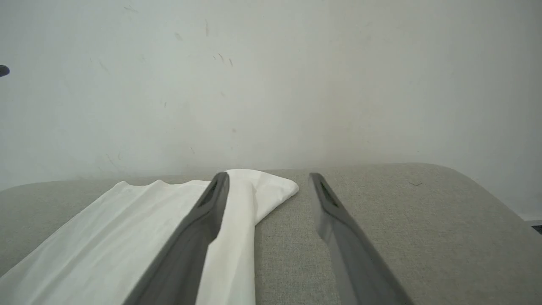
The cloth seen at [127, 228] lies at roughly 28.4 cm from the camera.
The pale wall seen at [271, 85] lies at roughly 44.3 cm from the camera.
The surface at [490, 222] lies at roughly 24.4 cm from the camera.
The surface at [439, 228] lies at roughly 24.0 cm from the camera.
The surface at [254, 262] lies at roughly 21.7 cm from the camera.
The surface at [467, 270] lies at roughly 19.3 cm from the camera.
